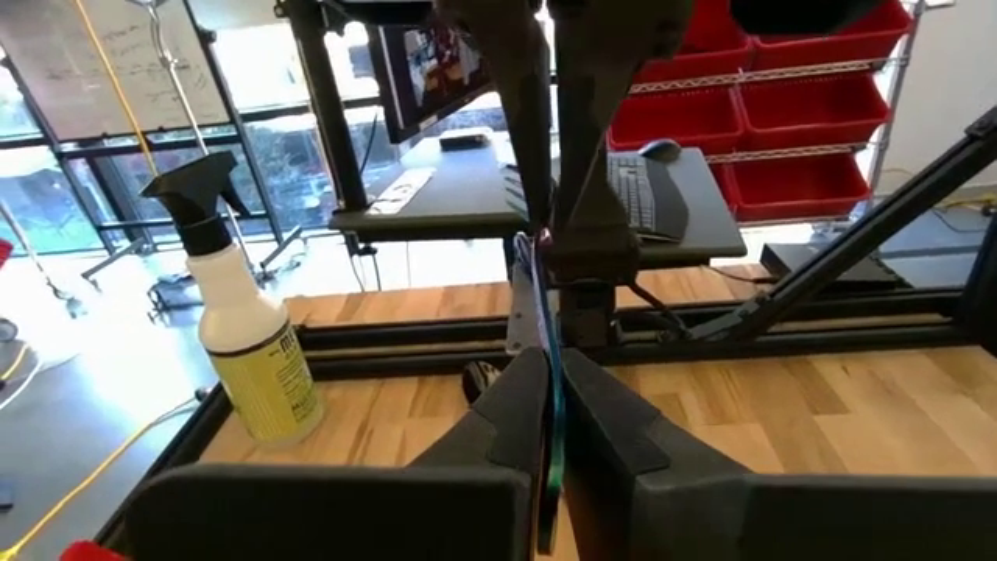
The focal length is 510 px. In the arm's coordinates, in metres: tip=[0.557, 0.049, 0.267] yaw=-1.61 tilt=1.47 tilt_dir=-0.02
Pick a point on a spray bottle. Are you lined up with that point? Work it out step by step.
Spray bottle: at (250, 337)
Going straight down, the gripper lands: below the picture
Gap right in the picture ≈ -0.233 m
Gap up in the picture ≈ 0.253 m
Picture right, in the arm's axes = (cos(yaw), sin(yaw)) = (cos(-1.61), sin(-1.61)) = (-0.039, -0.999)
Picture up, in the arm's axes = (-sin(yaw), cos(yaw)) = (0.999, -0.039)
Move = gap right × picture right + gap up × picture up = -0.233 × (-0.039, -0.999) + 0.253 × (0.999, -0.039) = (0.262, 0.223) m
New position = tip + move = (0.557, 0.049) + (0.262, 0.223) = (0.819, 0.272) m
Distance to move = √(0.262² + 0.223²) = 0.344 m
Lined up (within 0.02 m)? 0.344 ≥ 0.02, so no
